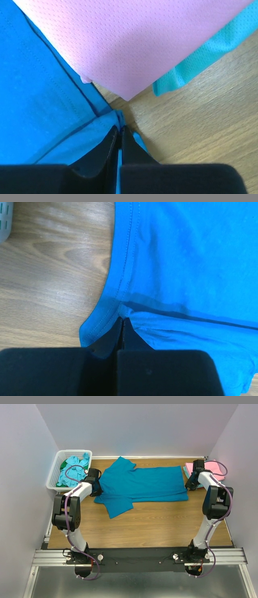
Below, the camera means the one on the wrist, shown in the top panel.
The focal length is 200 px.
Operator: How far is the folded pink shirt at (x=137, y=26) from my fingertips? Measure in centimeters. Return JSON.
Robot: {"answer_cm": 8.8}
